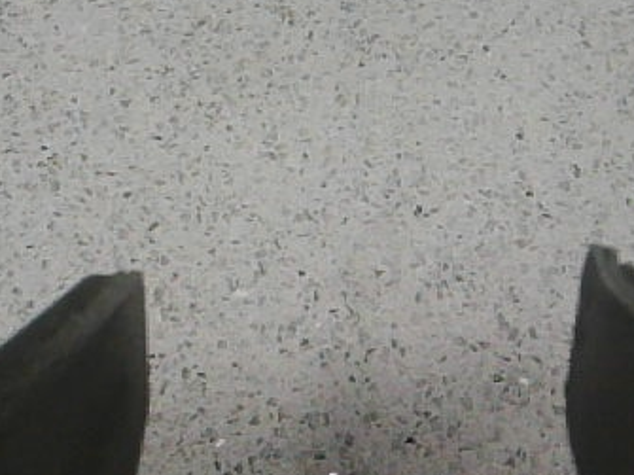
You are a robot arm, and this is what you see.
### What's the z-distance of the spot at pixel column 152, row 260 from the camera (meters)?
0.270 m

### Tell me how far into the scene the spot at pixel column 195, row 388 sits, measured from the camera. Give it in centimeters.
25.6 cm

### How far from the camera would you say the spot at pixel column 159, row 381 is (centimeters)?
25.7 cm

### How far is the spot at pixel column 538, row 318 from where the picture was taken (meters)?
0.261 m

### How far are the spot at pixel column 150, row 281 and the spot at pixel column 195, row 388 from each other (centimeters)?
3.3 cm

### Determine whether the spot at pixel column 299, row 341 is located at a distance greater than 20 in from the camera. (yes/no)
no

